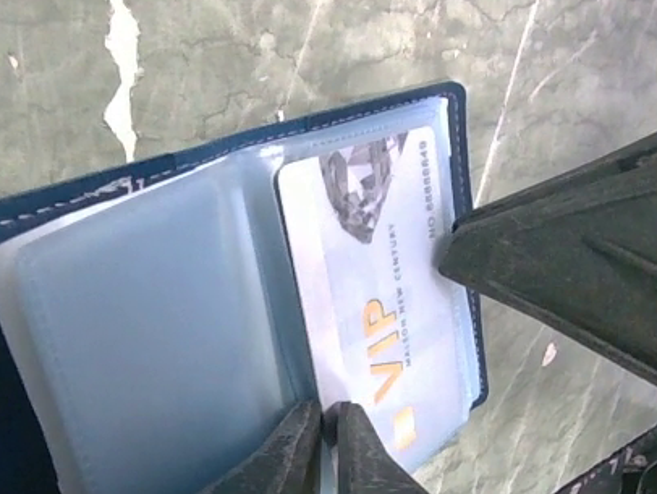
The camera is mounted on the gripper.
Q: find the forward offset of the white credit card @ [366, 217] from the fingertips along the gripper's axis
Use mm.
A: 33 mm.
